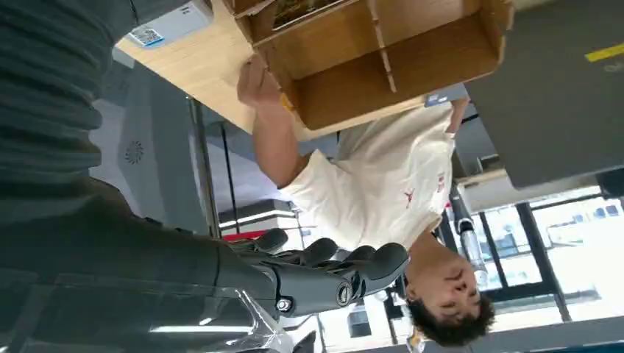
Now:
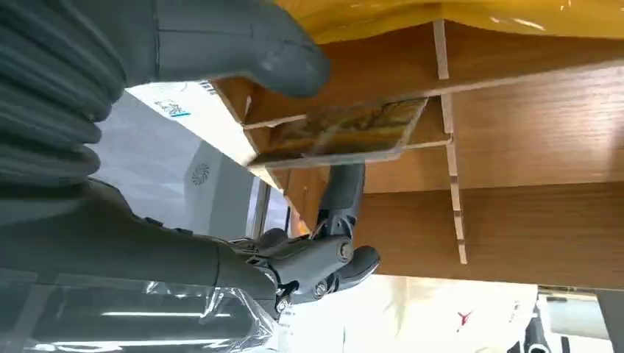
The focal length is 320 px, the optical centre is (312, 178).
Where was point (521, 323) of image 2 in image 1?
[446, 189]
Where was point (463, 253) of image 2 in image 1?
[391, 84]
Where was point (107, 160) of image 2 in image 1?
hidden
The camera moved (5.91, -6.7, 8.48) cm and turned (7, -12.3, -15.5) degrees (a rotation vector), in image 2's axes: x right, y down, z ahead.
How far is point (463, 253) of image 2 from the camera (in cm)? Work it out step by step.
Match in image 1: (391, 84)
Lens distortion: small
Corrected for the turn = (391, 84) rotated by (-7, 12.3, 15.5) degrees = (485, 154)
Shift in y = 154 - 253 = -99 px
Pixels from centre = 154 - 178 = -24 px
Depth = (focal length × move down - pixels from centre × move ahead) / shift = (320 × (-6.7) - (-24) × 8.48) / (-99) = (-2144 - (-203.52)) / (-99) = -1940.48 / (-99) = 19.6 cm
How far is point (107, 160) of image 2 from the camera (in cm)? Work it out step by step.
Match in image 1: hidden, so can't triangulate
Depth ≈ 247.5 cm
